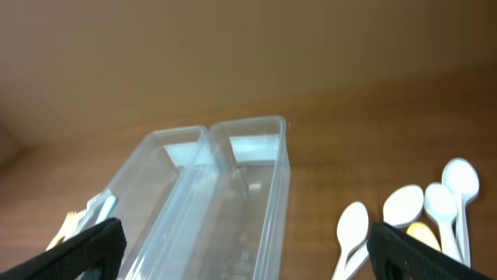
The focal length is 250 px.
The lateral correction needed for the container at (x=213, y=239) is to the left.
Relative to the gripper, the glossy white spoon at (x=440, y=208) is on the right.
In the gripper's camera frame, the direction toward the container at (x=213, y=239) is down.
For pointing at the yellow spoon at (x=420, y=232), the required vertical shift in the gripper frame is down.
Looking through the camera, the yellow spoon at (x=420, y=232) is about 28.4 cm away.
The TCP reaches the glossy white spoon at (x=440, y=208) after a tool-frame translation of 23.2 cm right, 12.9 cm down and 16.7 cm forward.
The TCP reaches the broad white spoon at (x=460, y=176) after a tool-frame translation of 27.5 cm right, 10.6 cm down and 20.3 cm forward.
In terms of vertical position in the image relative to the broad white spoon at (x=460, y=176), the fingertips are further down.
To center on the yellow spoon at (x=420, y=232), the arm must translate right.
